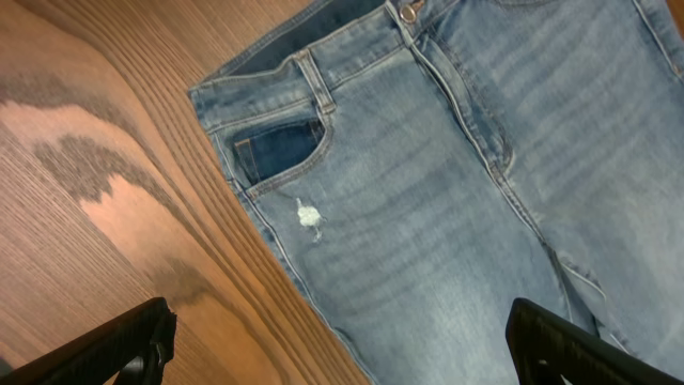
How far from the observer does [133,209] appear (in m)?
0.30

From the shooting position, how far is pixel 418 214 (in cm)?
32.7

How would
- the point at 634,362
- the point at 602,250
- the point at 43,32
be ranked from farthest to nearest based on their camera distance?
the point at 602,250
the point at 43,32
the point at 634,362

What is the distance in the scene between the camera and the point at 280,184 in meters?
0.31

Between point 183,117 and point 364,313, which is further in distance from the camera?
point 364,313

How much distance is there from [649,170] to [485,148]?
0.579 ft

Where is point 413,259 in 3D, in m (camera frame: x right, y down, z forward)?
(0.067, 0.063, 0.333)

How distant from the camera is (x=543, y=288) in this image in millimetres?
350

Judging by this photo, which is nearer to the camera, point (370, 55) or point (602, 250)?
point (370, 55)

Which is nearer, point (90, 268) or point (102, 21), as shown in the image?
point (102, 21)

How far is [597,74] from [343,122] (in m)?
0.25

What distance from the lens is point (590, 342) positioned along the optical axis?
68 millimetres

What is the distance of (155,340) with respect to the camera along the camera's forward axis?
0.09 metres

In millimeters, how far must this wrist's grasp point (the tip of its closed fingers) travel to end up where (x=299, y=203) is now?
224

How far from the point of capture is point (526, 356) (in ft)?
0.28

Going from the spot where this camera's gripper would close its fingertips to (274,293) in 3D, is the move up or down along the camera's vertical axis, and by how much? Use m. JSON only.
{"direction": "down", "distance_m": 0.060}

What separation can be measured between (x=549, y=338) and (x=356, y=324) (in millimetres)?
279

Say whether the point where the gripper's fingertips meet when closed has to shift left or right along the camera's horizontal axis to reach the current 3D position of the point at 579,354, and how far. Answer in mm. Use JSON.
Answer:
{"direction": "right", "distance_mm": 48}

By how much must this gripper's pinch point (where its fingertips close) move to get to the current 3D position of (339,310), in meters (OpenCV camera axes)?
(-0.002, 0.079, 0.237)

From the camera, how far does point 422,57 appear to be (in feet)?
1.01

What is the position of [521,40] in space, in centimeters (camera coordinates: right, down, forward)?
(16.4, -14.0, 31.5)

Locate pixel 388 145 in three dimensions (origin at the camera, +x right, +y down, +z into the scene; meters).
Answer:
(0.042, -0.043, 0.316)

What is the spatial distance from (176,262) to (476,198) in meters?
0.28

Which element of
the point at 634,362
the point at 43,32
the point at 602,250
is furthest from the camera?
the point at 602,250

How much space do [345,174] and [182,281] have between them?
17.8cm

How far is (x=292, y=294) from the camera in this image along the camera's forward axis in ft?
1.07

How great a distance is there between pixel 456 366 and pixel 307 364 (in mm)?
152
